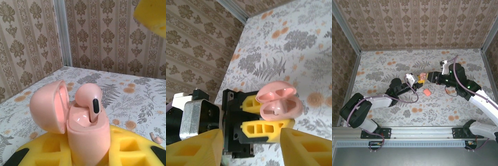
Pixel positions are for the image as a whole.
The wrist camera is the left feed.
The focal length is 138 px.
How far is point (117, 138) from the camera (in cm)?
6.8
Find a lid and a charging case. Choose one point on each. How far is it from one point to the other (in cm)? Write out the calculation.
Lid: pixel (49, 109), depth ~ 5.7 cm
Charging case: pixel (87, 137), depth ~ 5.6 cm
Difference in the image plane ~ 2.0 cm
Depth difference = 5.7 - 5.6 = 0.1 cm
Distance = sqrt(difference in the image plane**2 + depth difference**2) = sqrt(2.0**2 + 0.1**2) = 2.0 cm
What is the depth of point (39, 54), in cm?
67.0
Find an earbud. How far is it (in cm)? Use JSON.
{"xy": [89, 98], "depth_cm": 7.4}
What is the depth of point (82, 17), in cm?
69.2
